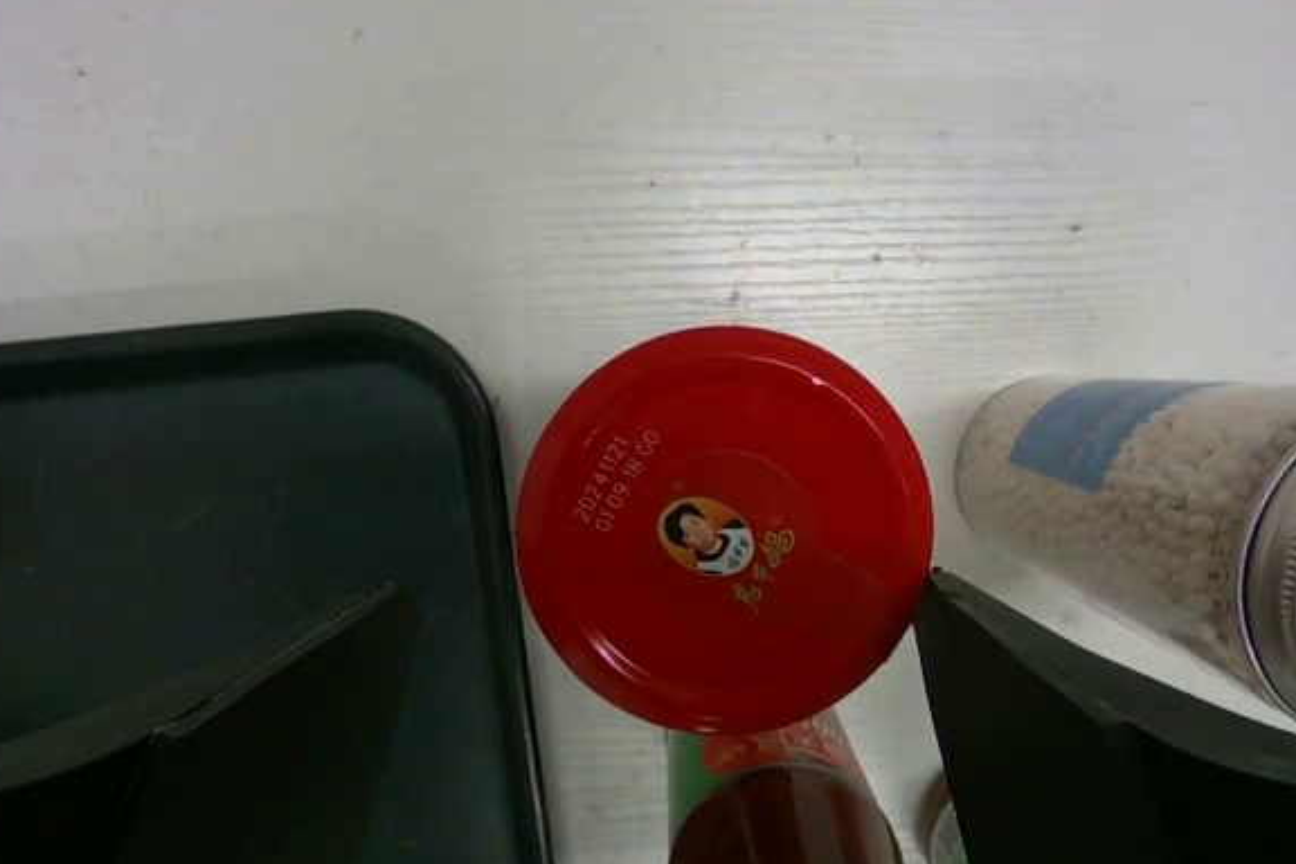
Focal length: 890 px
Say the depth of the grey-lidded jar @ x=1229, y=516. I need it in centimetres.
14.5
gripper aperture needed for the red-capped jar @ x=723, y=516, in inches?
2.6
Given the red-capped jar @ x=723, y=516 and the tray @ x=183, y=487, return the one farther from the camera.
tray
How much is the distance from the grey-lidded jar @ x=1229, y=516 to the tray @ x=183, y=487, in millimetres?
271
